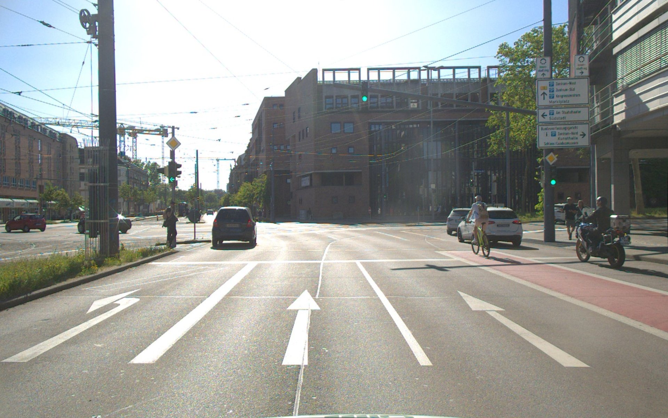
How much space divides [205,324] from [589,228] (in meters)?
11.5

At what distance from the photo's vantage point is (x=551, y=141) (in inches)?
971

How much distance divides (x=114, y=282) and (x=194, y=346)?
5.90 meters

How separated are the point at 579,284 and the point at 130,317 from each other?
27.4 ft

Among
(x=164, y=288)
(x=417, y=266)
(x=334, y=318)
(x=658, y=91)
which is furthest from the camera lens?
(x=658, y=91)

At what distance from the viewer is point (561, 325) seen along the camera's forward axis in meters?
7.28

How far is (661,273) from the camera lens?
12789mm

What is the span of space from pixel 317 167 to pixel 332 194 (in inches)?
165

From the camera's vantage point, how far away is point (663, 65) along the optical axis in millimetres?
19284

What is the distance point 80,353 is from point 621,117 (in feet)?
73.2

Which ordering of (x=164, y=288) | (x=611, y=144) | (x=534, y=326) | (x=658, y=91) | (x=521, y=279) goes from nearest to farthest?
(x=534, y=326) < (x=164, y=288) < (x=521, y=279) < (x=658, y=91) < (x=611, y=144)

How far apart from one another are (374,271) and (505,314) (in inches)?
215

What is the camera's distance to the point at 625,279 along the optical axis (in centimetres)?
1167

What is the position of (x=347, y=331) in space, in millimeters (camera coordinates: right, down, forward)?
(96, 1498, 7030)

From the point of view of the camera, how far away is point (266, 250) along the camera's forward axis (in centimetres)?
1932

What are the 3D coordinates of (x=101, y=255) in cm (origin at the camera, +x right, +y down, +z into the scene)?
(-611, 123, 1443)

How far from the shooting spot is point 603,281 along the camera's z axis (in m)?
11.6

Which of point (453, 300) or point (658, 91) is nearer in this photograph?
point (453, 300)

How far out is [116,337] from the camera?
6.55 m

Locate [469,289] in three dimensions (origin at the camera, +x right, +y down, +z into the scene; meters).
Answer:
(2.43, 1.49, 10.54)

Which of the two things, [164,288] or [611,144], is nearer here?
[164,288]

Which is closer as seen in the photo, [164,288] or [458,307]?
[458,307]

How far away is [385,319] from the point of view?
7.74m
